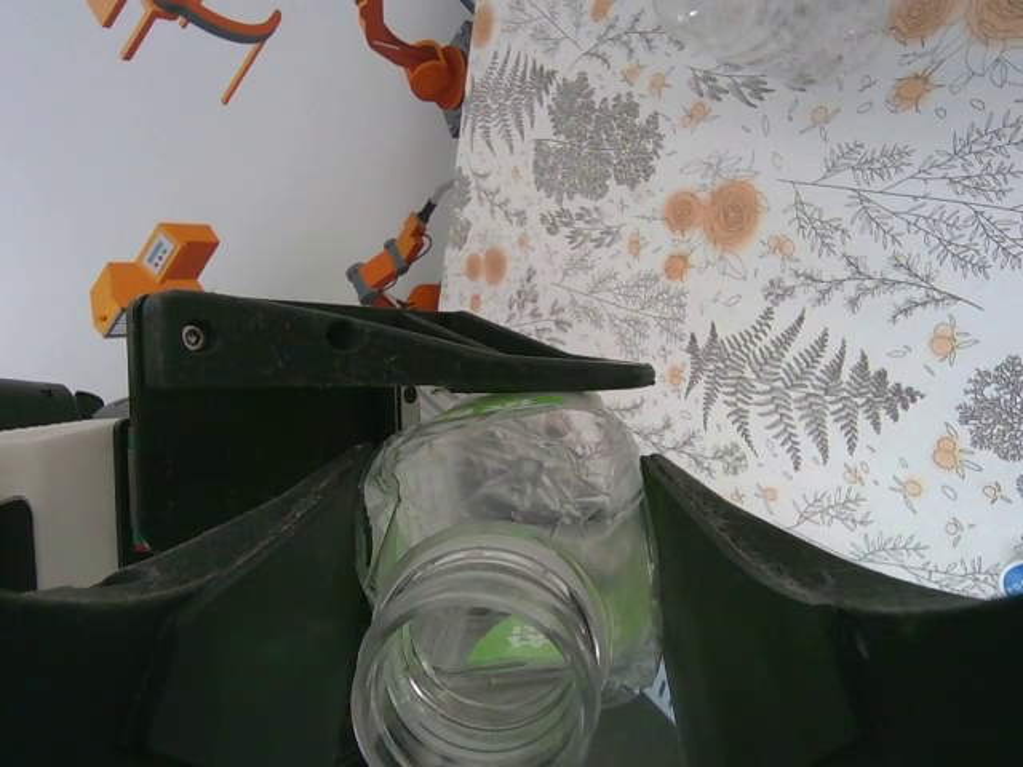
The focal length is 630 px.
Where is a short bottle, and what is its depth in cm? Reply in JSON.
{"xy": [505, 542], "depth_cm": 11.8}
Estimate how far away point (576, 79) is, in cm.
52.8
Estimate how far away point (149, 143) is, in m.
0.579
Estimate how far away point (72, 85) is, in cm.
53.2
